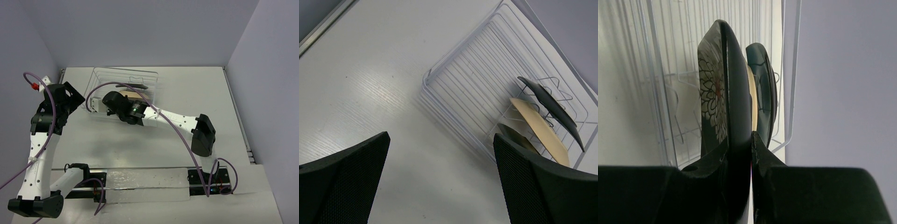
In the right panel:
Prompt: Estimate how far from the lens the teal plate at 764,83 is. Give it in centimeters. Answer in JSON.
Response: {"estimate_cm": 25.0}

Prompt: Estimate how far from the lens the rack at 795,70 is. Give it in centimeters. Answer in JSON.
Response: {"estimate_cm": 54.3}

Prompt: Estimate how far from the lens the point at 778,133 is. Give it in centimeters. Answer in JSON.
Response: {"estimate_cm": 65.1}

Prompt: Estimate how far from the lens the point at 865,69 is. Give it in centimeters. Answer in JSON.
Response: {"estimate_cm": 43.2}

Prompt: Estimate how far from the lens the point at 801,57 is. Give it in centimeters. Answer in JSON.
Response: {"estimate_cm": 52.6}

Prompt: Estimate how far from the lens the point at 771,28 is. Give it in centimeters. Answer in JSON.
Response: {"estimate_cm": 49.5}

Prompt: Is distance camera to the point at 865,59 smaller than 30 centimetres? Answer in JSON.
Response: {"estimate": false}

